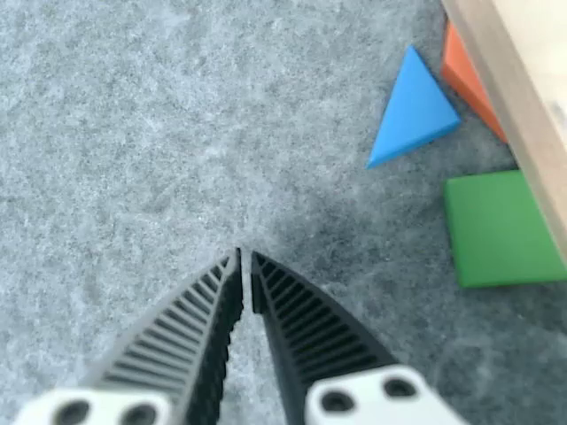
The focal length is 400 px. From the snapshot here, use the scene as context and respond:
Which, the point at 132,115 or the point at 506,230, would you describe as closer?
the point at 506,230

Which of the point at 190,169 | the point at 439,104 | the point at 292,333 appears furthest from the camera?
the point at 190,169

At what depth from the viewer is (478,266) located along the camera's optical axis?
0.112 m

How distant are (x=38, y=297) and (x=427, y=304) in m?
0.148

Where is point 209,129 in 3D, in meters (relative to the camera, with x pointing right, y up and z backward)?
(-0.025, 0.030, -0.154)

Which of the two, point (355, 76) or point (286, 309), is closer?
point (286, 309)

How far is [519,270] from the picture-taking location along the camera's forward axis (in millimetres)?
109

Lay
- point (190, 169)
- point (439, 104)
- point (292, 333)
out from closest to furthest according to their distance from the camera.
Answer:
point (292, 333) < point (439, 104) < point (190, 169)

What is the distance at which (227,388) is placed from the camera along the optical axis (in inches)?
5.41

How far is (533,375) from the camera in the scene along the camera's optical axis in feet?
0.387

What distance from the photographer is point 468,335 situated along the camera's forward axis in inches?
4.87

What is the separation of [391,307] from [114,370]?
0.278 ft

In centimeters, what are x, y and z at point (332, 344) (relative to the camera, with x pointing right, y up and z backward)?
(1.3, -3.0, -8.8)

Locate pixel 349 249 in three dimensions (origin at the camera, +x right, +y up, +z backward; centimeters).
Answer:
(2.5, -1.4, -13.5)

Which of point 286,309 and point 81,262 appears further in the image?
point 81,262

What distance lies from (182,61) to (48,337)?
0.122m

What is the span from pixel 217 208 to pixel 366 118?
2.44 inches

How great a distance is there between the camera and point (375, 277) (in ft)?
0.433

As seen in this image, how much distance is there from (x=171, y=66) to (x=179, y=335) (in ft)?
0.366

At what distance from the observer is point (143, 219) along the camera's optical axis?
0.512 ft

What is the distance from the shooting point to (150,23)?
166 millimetres

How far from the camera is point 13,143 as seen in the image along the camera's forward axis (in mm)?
176
